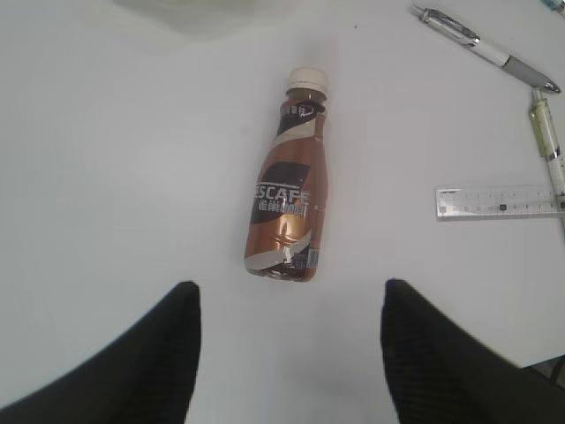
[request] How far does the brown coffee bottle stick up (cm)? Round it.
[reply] 6 cm
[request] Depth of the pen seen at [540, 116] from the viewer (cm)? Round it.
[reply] 38 cm
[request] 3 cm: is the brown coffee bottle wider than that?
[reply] yes
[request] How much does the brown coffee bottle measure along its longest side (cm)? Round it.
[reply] 16 cm
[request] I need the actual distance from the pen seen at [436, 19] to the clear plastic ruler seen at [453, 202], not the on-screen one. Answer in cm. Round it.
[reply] 16 cm
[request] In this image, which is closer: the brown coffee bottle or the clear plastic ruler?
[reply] the brown coffee bottle
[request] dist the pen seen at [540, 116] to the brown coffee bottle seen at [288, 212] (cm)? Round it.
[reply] 24 cm
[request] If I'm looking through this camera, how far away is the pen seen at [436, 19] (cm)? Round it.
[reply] 38 cm
